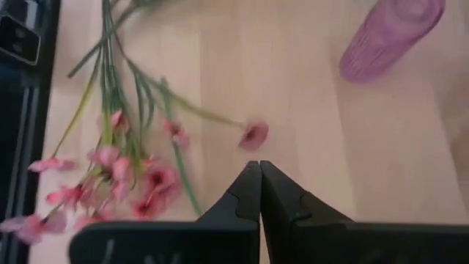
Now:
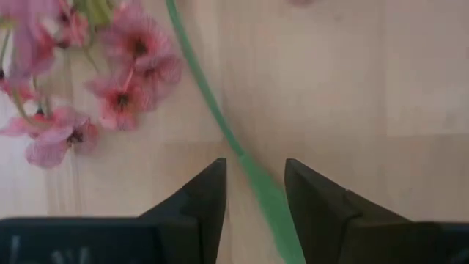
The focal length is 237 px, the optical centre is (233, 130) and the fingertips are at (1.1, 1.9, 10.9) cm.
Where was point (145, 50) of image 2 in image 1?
[160, 182]
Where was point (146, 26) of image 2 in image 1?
[162, 168]
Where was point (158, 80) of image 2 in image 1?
[167, 195]
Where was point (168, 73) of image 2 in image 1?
[173, 191]
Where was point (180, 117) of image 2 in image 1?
[178, 217]
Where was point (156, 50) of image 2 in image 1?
[167, 181]
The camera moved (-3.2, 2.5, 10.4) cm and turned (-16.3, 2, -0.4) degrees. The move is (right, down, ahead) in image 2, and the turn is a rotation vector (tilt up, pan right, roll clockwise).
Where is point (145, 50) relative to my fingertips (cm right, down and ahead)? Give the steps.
In image 1: (160, 182)
Lens distortion: small
Corrected for the turn = (160, 182) rotated by (16.3, -2, 0.4) degrees = (152, 113)
Disparity in y = 113 - 50 = 63 px
Pixels from centre = 113 - 130 = -17 px
Depth = (focal length · move down - pixels from centre · move ahead) / disparity = (237 · 2.5 - (-17) · 10.4) / 63 = (592.5 - (-176.8)) / 63 = 769.3 / 63 = 12.2 cm
Right of the camera = (x - centre x) · depth / focal length = (145 - 233) · 12.2 / 237 = -4.5 cm
Down from the camera = (y - centre y) · depth / focal length = (50 - 130) · 12.2 / 237 = -4.1 cm
From the fingertips = (right, down, depth) - fingertips = (-4.5, -4.1, 12.2) - (1.1, 1.9, 10.9) = (-5.6, -6.0, 1.3) cm
Between the fingers? no
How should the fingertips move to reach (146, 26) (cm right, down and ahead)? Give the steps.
In image 1: (162, 168)
Lens distortion: small
Corrected for the turn = (162, 168) rotated by (16.3, -2, 0.4) degrees = (153, 100)
Disparity in y = 100 - 26 = 74 px
Pixels from centre = 100 - 130 = -30 px
Depth = (focal length · move down - pixels from centre · move ahead) / disparity = (237 · 2.5 - (-30) · 10.4) / 74 = (592.5 - (-312)) / 74 = 904.5 / 74 = 12.2 cm
Right of the camera = (x - centre x) · depth / focal length = (146 - 233) · 12.2 / 237 = -4.5 cm
Down from the camera = (y - centre y) · depth / focal length = (26 - 130) · 12.2 / 237 = -5.4 cm
From the fingertips = (right, down, depth) - fingertips = (-4.5, -5.4, 12.2) - (1.1, 1.9, 10.9) = (-5.6, -7.3, 1.3) cm
Between the fingers? no
